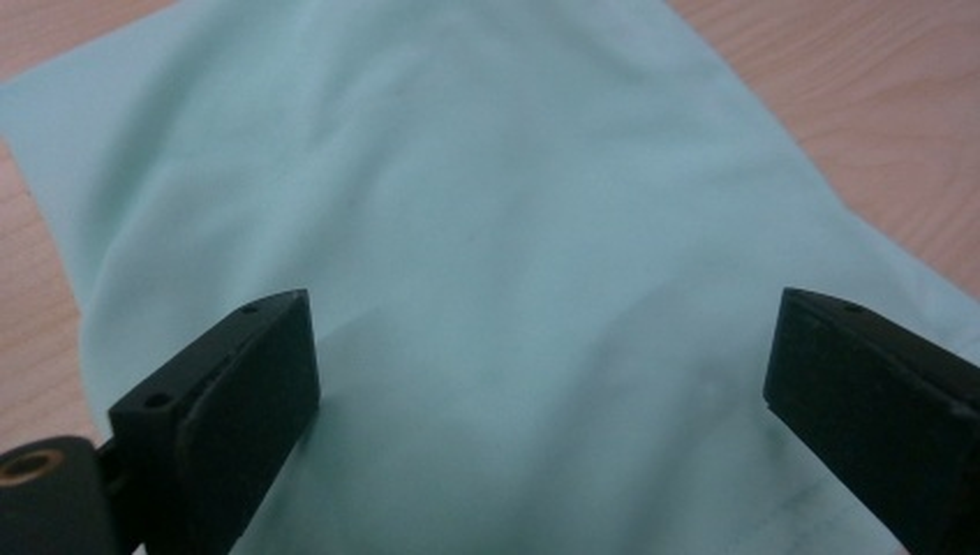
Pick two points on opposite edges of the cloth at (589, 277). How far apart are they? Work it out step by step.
Real size ~ 21.4 cm
Endpoints: (70, 277), (941, 277)
Size in pixels = 941 - 70 = 871 px
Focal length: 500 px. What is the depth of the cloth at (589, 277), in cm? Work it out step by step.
Depth = focal length * real size / size in pixels = 500 * 21.4 / 871 = 12.3 cm
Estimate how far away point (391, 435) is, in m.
0.11
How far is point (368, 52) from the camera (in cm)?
14.6
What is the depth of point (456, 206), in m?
0.13
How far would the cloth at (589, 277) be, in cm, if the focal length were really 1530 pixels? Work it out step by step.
Depth = focal length * real size / size in pixels = 1530 * 21.4 / 871 = 37.6 cm
